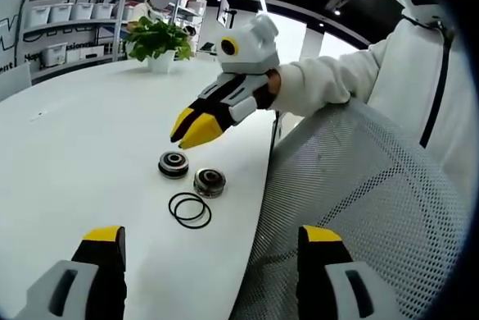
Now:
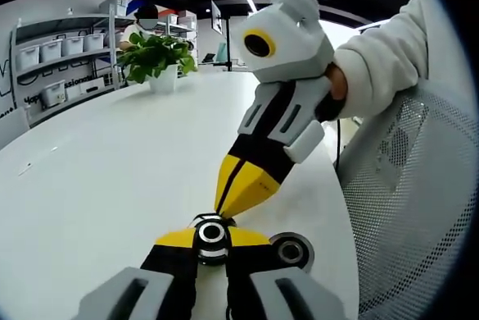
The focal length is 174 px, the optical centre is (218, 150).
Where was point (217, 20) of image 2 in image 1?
[223, 13]
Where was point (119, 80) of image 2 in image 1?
[118, 51]
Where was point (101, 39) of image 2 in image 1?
[109, 9]
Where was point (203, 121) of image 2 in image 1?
[184, 102]
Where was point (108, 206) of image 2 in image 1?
[110, 143]
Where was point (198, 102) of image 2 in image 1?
[185, 86]
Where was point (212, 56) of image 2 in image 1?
[211, 45]
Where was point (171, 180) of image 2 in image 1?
[154, 134]
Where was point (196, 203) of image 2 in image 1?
[167, 148]
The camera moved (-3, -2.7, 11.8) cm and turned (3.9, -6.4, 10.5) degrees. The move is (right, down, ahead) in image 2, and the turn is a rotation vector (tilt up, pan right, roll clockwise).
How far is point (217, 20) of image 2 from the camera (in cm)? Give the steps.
Same point in image 1: (223, 13)
Lens distortion: too large to triangulate
Depth by eye ≈ 169.3 cm
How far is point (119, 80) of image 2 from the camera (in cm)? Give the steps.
Same point in image 1: (118, 51)
Lens distortion: too large to triangulate
Depth by eye ≈ 213.3 cm
